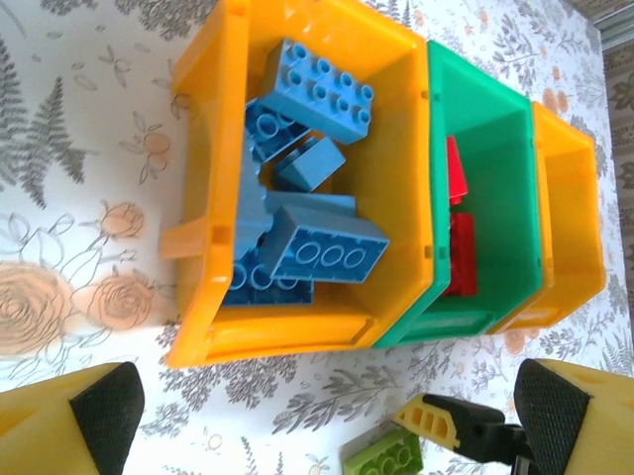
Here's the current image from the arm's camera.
With pixel columns counted from the left edge, is the green bin at 494,148's column minus the centre column negative or positive?
positive

Because of the orange bin at 575,227, which side of the frame is the safe lane, right or left?
left

